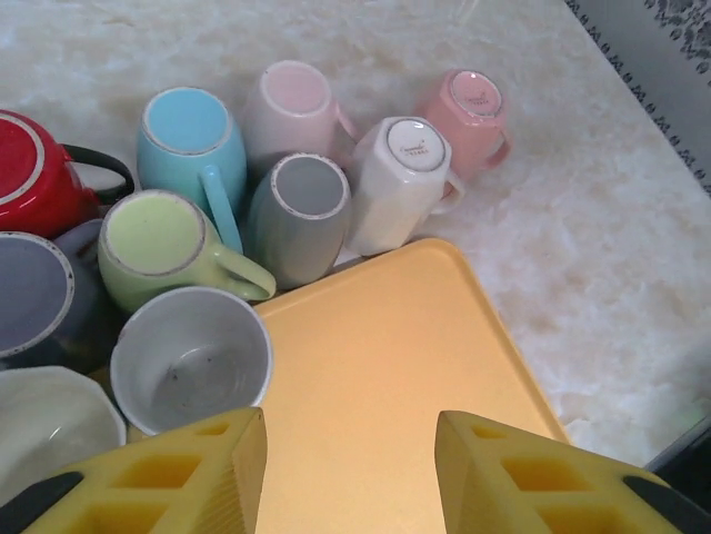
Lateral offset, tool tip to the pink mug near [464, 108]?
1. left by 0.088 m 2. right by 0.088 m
2. right by 0.088 m
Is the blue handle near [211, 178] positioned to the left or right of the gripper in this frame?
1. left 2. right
1. left
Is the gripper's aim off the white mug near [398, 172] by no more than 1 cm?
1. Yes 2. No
2. No
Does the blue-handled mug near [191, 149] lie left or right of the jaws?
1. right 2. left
2. left
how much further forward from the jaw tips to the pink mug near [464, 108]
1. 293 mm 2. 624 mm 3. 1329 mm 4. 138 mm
1. 293 mm
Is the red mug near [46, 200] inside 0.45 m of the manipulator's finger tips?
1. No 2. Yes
2. Yes
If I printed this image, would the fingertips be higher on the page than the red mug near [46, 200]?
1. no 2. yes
1. no
